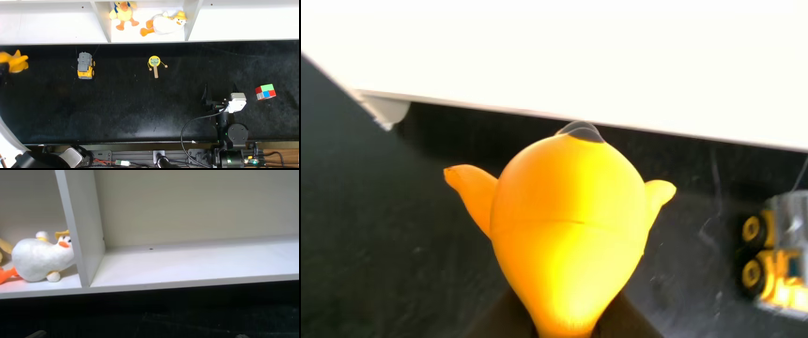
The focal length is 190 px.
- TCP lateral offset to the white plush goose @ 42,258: left 6.5 inches
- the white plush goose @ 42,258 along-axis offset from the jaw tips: 8.5 inches
